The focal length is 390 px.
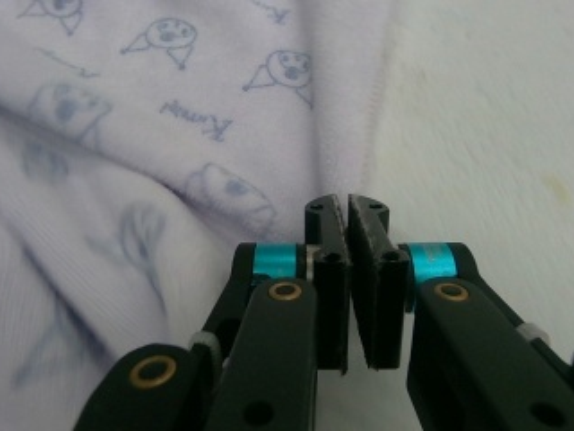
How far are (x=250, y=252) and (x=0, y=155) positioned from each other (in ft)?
0.460

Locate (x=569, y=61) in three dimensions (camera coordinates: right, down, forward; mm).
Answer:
(114, -62, 152)

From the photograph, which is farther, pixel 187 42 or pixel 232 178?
pixel 187 42

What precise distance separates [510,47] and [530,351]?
5.77 inches

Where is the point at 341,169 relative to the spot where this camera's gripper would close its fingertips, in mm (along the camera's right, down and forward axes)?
(6, -25, 26)

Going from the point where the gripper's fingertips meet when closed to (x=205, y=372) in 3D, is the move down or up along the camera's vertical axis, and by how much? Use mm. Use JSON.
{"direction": "down", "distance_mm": 17}

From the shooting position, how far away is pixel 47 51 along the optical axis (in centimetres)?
18.6

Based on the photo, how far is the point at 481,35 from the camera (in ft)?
0.530

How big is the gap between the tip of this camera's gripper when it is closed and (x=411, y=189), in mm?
47

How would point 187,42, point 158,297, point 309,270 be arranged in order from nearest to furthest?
point 309,270 < point 158,297 < point 187,42

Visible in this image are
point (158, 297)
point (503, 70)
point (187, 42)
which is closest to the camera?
point (158, 297)

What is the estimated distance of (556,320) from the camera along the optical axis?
0.117 m

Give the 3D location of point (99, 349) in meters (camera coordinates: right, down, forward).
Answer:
(-0.062, 0.044, 0.131)

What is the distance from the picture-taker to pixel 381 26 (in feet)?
0.543

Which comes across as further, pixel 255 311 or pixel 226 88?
pixel 226 88

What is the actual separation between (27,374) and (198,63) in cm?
13.6

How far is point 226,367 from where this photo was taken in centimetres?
5.8

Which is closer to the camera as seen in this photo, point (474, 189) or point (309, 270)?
point (309, 270)

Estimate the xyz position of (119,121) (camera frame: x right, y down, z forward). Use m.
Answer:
(-0.070, -0.040, 0.166)

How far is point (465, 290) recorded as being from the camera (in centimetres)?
7.2

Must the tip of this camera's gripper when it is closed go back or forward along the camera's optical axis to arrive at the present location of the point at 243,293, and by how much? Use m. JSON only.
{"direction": "back", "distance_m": 0.029}

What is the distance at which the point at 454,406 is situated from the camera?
0.194ft

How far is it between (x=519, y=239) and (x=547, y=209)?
1.6 centimetres

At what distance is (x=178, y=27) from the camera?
185 mm

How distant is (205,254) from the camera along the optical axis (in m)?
0.131

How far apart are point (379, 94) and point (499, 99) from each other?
4.7 cm

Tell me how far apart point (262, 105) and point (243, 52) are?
0.096ft
